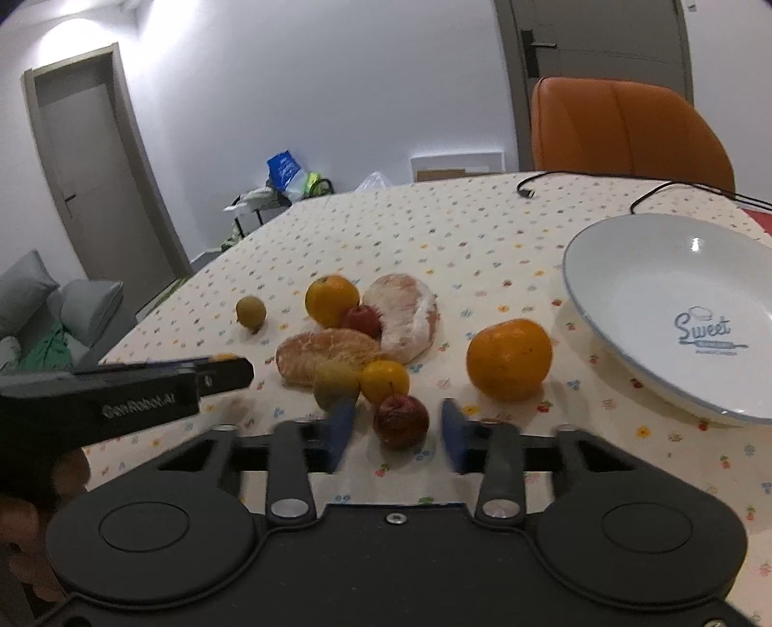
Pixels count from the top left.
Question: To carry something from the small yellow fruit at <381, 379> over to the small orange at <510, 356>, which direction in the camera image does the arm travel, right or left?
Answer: Right.

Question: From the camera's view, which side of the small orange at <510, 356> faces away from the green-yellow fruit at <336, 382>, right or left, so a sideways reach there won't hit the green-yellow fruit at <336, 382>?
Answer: Right.

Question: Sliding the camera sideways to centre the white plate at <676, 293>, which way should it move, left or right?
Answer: Right.

